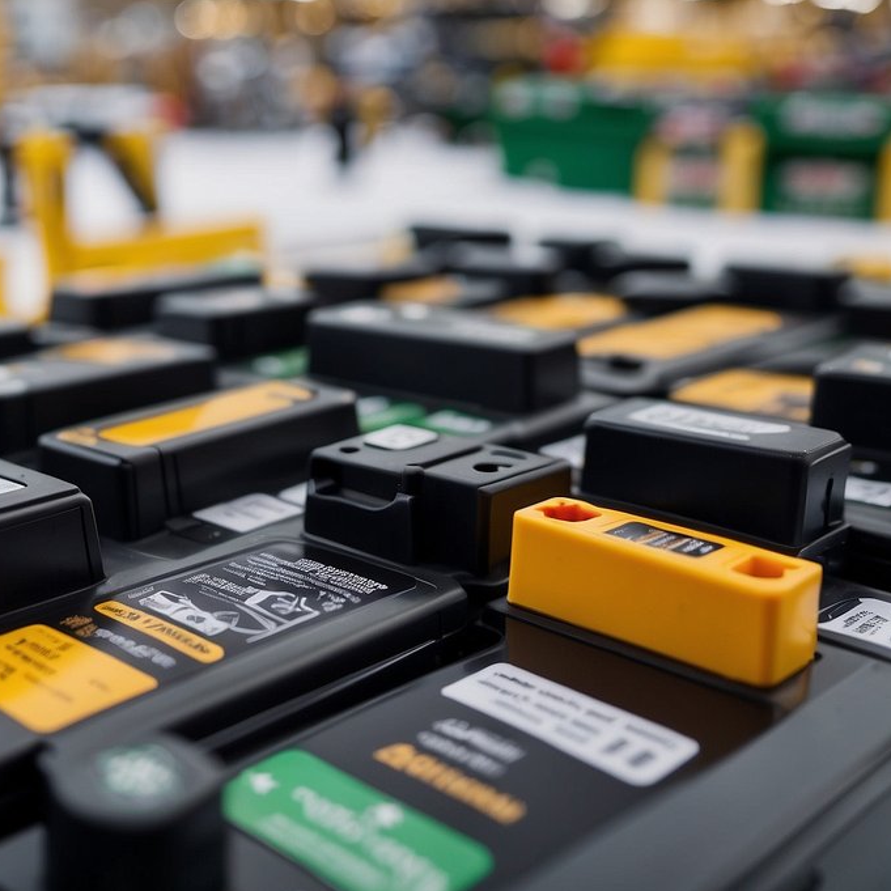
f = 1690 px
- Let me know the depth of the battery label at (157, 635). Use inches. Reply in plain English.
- About 18.6 inches.
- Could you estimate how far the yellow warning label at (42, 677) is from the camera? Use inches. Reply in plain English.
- I'd estimate 17.6 inches.
